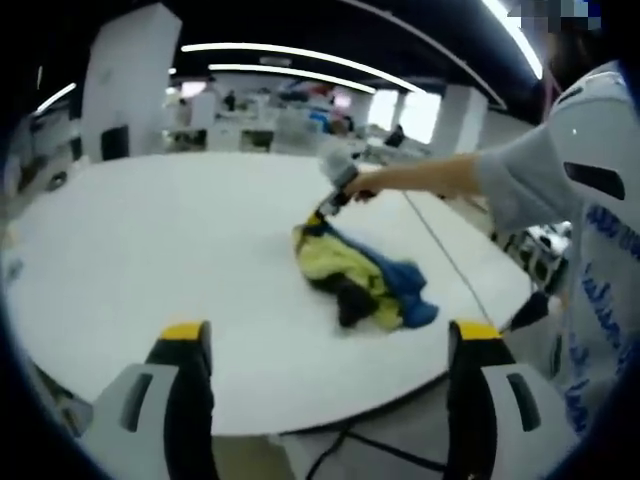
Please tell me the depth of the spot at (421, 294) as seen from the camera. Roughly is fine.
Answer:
~41 centimetres
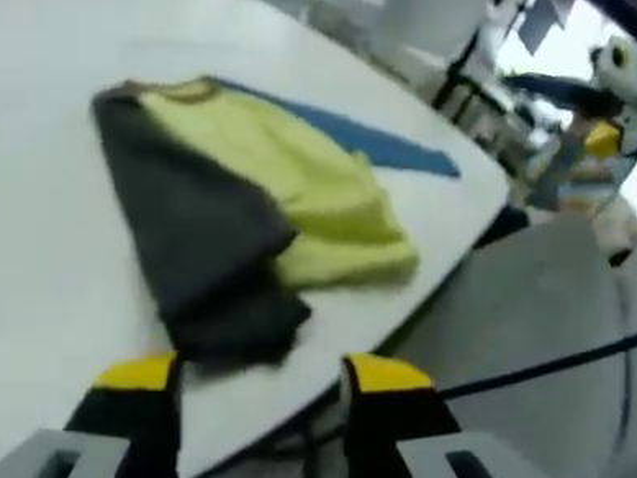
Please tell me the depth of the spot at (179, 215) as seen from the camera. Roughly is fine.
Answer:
~23 centimetres
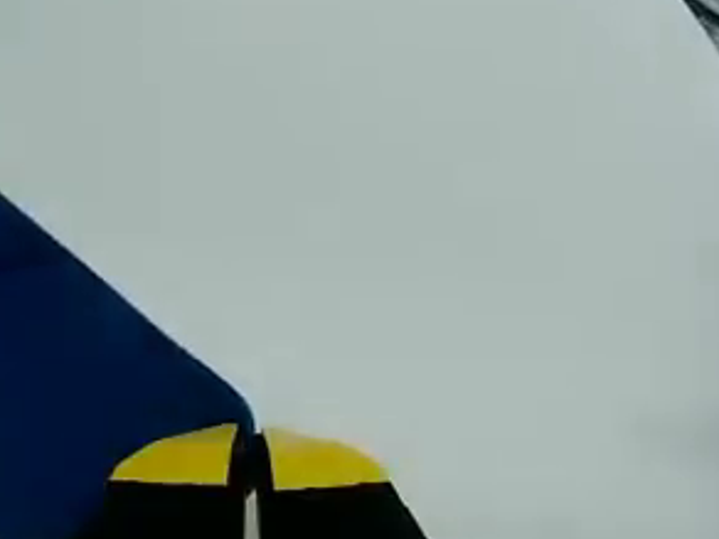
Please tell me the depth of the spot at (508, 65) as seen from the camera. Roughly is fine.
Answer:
~30 centimetres
